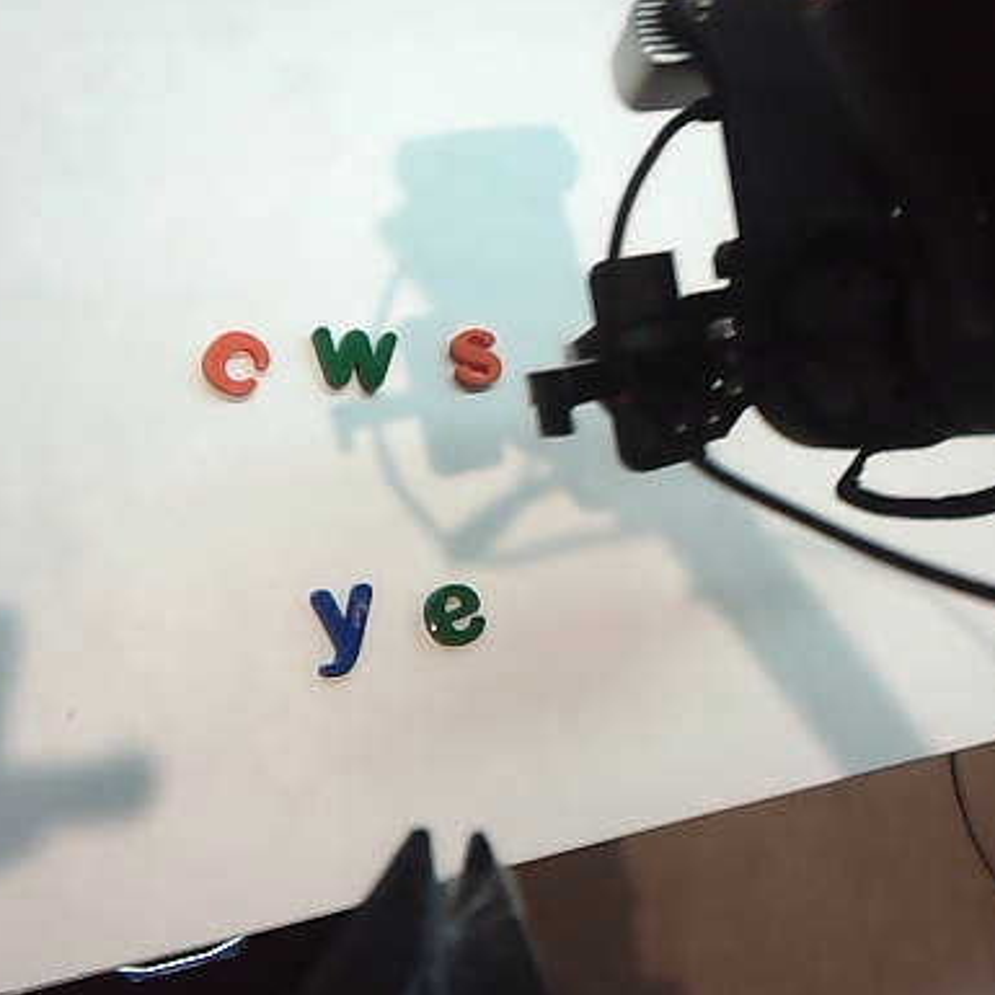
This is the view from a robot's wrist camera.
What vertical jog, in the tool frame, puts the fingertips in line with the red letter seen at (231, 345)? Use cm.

down 11.4

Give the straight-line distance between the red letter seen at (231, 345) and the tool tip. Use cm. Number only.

36.8

